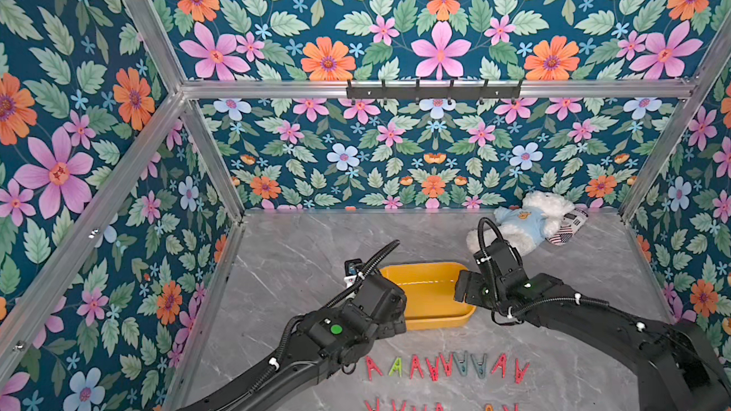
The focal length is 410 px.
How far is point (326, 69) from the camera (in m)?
0.929
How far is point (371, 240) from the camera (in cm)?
116.3
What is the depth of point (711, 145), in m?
0.934
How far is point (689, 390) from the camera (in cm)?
46.7
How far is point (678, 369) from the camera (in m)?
0.518
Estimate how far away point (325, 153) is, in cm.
110.5
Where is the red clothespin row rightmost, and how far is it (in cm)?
(519, 373), 90.1 cm
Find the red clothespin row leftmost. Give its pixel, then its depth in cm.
(370, 363), 91.9 cm
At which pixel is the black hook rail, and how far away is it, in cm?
(384, 92), 94.1 cm
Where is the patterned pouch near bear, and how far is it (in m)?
(571, 221), 1.155 m
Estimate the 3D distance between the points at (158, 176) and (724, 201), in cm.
125.2
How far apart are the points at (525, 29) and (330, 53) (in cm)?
42.2
